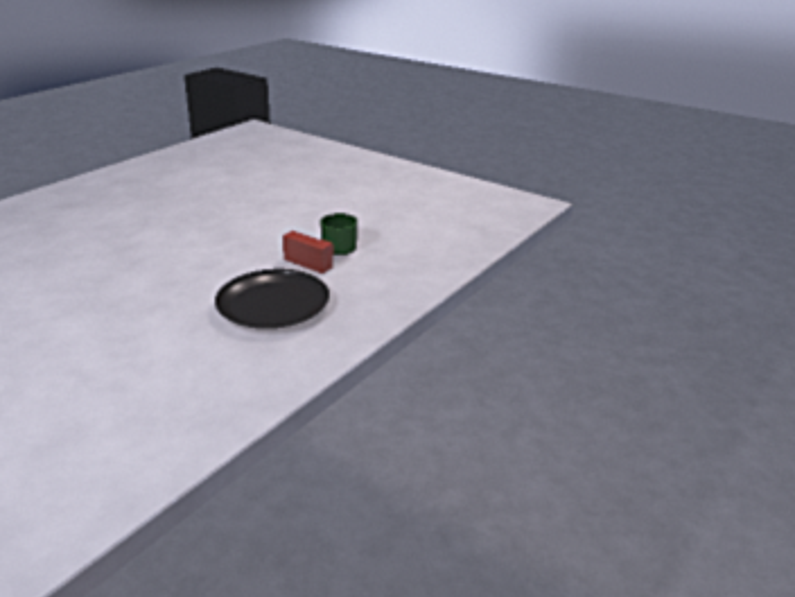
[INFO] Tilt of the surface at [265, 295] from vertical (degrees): 89
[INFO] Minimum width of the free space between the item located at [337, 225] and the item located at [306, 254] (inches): 1
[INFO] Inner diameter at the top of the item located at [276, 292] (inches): 5
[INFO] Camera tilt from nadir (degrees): 59
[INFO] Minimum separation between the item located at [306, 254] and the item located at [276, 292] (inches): 1
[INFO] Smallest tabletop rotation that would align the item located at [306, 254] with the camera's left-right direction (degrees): 34
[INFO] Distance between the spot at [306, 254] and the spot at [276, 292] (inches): 3
